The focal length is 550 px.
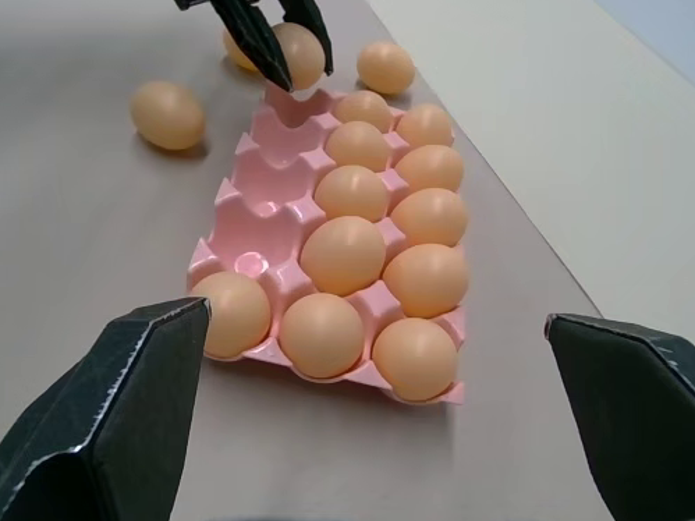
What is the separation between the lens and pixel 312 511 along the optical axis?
211 mm

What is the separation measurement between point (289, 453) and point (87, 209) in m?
0.17

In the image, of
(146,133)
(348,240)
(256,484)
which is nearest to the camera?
(256,484)

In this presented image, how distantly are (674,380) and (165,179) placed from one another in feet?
1.00

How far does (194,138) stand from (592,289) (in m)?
0.27

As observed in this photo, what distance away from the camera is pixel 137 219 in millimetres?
300

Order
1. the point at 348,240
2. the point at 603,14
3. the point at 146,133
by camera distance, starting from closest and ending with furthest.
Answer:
the point at 348,240 → the point at 146,133 → the point at 603,14

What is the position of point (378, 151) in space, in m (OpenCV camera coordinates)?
(0.018, -0.064, 0.330)

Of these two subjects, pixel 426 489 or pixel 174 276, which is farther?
pixel 174 276

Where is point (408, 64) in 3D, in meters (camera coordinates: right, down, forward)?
(0.050, -0.157, 0.452)

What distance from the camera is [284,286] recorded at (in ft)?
0.83

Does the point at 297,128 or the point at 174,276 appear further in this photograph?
the point at 297,128

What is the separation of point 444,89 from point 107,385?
1.570 feet

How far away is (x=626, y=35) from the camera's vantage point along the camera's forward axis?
0.72m

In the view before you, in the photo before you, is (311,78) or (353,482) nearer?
(353,482)

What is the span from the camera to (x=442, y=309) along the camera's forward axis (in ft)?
0.89

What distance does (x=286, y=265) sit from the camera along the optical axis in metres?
0.26

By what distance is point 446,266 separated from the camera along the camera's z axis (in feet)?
0.89

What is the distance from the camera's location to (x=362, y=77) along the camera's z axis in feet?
1.48

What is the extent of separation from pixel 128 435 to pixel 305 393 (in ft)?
0.63

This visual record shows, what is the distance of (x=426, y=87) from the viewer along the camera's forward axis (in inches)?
19.32

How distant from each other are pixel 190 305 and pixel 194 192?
25.2cm

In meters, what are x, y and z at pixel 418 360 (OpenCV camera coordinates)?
(0.030, 0.042, 0.233)
